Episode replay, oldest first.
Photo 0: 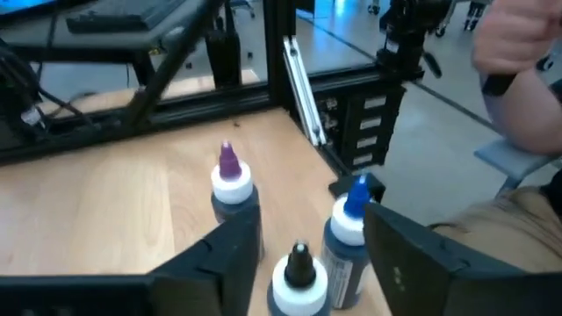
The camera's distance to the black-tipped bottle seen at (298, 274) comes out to 0.13 metres.
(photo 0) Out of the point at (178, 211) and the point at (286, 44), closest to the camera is the point at (178, 211).
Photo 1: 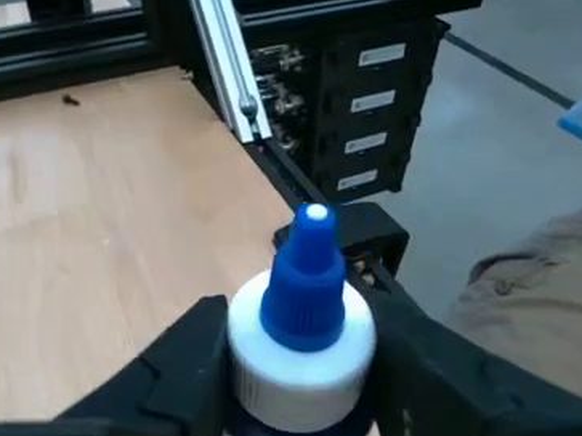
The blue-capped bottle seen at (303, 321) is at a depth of 0.08 metres.
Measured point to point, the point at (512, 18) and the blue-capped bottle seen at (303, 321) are 2.99 metres apart.
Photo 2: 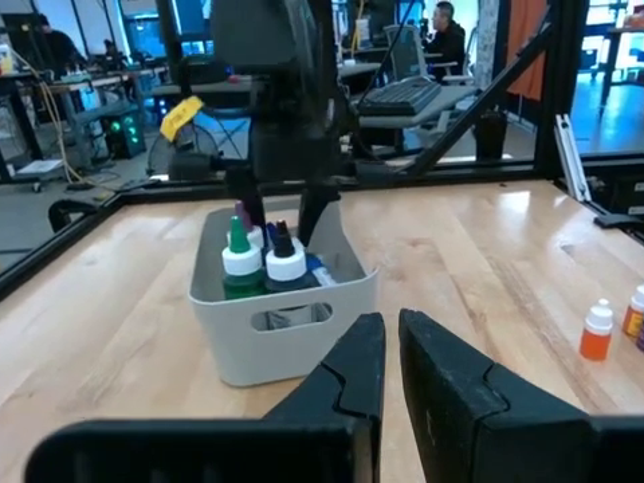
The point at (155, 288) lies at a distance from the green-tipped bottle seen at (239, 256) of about 0.23 metres.
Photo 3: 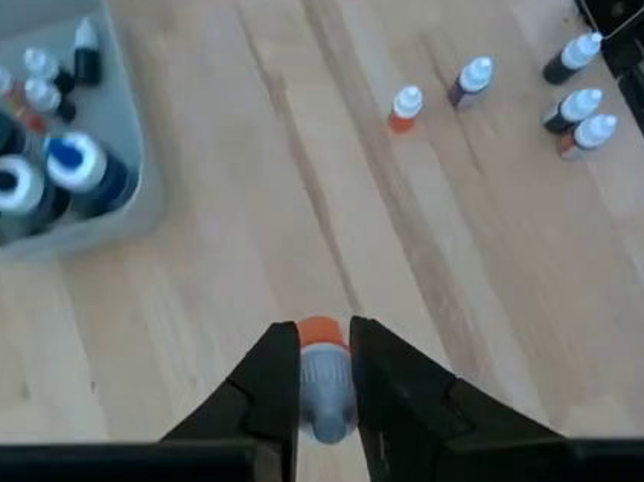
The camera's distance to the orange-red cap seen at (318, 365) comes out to 0.10 metres.
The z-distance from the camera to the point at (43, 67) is 0.33 metres.
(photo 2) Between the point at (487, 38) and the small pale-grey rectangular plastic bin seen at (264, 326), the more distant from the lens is the point at (487, 38).
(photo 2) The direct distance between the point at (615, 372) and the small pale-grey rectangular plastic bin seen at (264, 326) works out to 0.26 metres.
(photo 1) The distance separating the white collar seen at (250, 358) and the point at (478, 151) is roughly 1.84 metres.
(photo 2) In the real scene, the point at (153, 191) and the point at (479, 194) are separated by 0.55 metres, point to point.
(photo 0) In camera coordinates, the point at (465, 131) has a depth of 1.86 metres.
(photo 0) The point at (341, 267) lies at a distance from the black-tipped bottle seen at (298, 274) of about 0.06 metres.
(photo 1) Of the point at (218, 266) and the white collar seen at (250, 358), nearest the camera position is the white collar seen at (250, 358).
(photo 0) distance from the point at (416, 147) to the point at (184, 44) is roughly 1.68 metres
